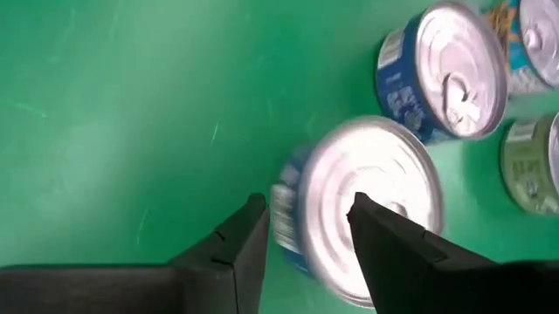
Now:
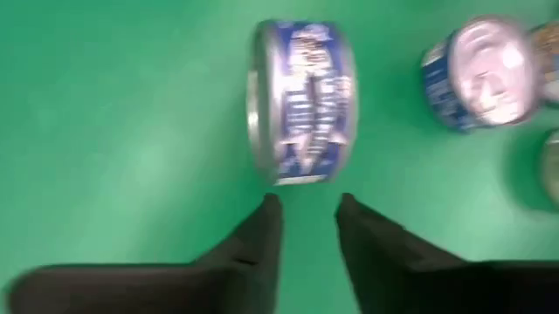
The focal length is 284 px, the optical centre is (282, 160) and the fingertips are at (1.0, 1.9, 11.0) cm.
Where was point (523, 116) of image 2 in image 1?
[491, 125]
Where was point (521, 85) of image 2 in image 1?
[488, 88]
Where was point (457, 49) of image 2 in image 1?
[418, 45]
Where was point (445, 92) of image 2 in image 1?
[410, 103]
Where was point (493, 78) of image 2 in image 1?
[457, 80]
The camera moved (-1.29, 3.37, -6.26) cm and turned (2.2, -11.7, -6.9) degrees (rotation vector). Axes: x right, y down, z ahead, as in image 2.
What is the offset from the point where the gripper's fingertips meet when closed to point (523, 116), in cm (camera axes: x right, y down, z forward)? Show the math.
Same point in image 1: (491, 125)
Lens distortion: small
Without the rotation = (491, 125) rotated by (-2.2, 11.7, 6.9) degrees = (600, 164)
Parallax in x = 600 - 523 = 77 px
Pixels from centre = 600 - 282 = 318 px
Depth = (focal length * move right - pixels from centre * move ahead) / parallax = (284 * (-1.29) - 318 * (-6.26)) / 77 = (-366.36 - (-1990.68)) / 77 = 1624.32 / 77 = 21.1 cm
Right of the camera ~ 18.2 cm
Down from the camera ~ -3.3 cm
From the fingertips = (right, down, depth) - fingertips = (18.2, -3.3, 21.1) - (1.0, 1.9, 11.0) = (17.2, -5.2, 10.1) cm
Is that point where the fingertips would close? no
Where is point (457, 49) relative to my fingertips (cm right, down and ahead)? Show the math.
Same point in image 1: (418, 45)
Lens distortion: small
Without the rotation = (418, 45) rotated by (-2.2, 11.7, 6.9) degrees = (510, 66)
Parallax in x = 510 - 457 = 53 px
Pixels from centre = 510 - 282 = 228 px
Depth = (focal length * move right - pixels from centre * move ahead) / parallax = (284 * (-1.29) - 228 * (-6.26)) / 53 = (-366.36 - (-1427.28)) / 53 = 1060.92 / 53 = 20.0 cm
Right of the camera ~ 12.5 cm
Down from the camera ~ -7.9 cm
From the fingertips = (right, down, depth) - fingertips = (12.5, -7.9, 20.0) - (1.0, 1.9, 11.0) = (11.5, -9.8, 9.0) cm
Is that point where the fingertips would close? no
